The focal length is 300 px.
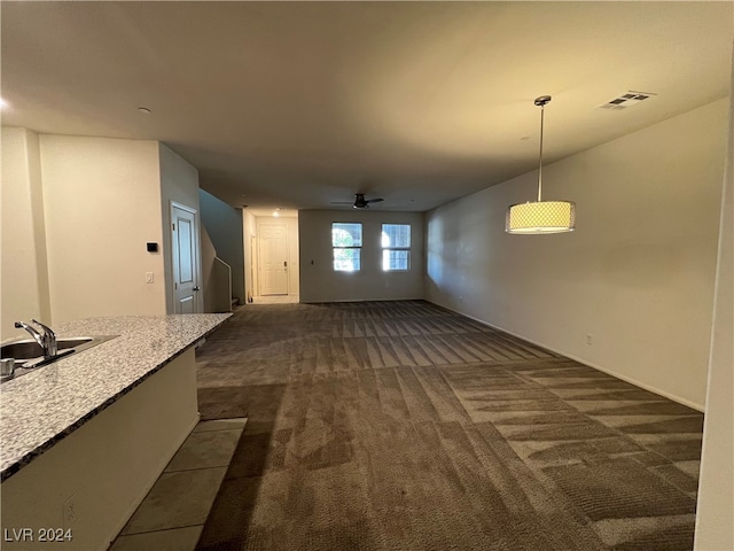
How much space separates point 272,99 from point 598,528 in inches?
134

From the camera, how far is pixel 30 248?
317 cm

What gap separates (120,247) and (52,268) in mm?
728

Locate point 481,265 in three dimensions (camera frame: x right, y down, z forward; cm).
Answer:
(224, -19, 593)

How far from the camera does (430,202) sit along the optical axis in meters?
7.30

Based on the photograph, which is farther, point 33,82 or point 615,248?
point 615,248

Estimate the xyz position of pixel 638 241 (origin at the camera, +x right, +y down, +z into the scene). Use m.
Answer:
(2.76, -0.34, 3.08)

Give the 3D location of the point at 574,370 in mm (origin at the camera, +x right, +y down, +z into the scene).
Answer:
(2411, 1102, 3520)

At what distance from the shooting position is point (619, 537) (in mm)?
1475

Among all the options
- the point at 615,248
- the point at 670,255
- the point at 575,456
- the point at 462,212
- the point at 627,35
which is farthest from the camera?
the point at 462,212

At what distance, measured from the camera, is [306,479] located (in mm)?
1849

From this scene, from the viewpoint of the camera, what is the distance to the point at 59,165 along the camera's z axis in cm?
327

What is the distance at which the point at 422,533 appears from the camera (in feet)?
4.91

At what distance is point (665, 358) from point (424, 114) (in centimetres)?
322

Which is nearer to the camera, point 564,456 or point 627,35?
point 627,35

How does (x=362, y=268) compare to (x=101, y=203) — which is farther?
(x=362, y=268)

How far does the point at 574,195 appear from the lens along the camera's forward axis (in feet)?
12.5

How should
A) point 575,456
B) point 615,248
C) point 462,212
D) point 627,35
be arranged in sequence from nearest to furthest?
point 627,35
point 575,456
point 615,248
point 462,212

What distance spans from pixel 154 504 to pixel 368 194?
5672mm

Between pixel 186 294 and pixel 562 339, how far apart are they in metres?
5.14

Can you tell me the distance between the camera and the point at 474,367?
360 centimetres

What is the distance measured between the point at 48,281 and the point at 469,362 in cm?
494

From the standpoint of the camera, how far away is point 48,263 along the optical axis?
3.34 meters
